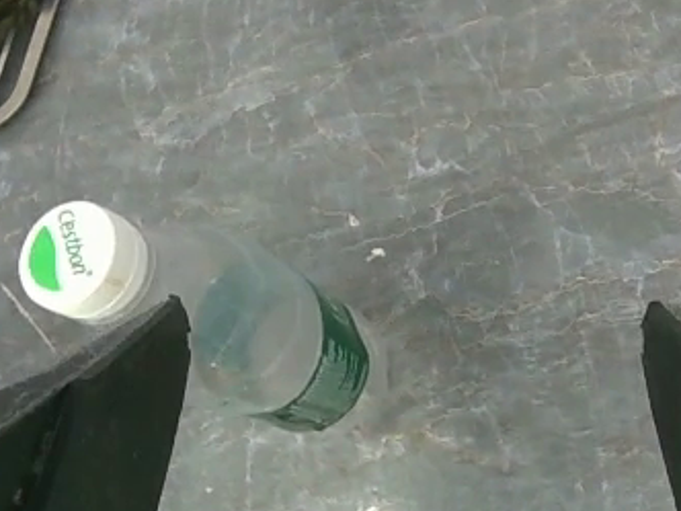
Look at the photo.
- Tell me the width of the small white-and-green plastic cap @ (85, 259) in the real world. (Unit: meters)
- Just about 0.04 m.
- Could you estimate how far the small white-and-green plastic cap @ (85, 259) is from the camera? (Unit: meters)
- It's roughly 0.22 m from the lens.
